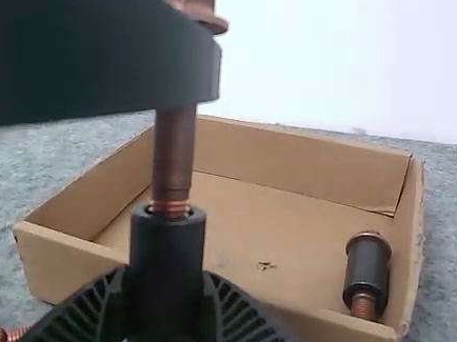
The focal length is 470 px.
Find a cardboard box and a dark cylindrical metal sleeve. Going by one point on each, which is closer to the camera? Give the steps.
Cardboard box: at (283, 193), depth ≈ 29.9 cm
Dark cylindrical metal sleeve: at (368, 249), depth ≈ 22.0 cm
Depths: 22.0 < 29.9
Closer to the camera: dark cylindrical metal sleeve
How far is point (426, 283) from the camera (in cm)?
22.8
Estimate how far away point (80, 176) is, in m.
0.236
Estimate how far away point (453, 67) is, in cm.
36.1
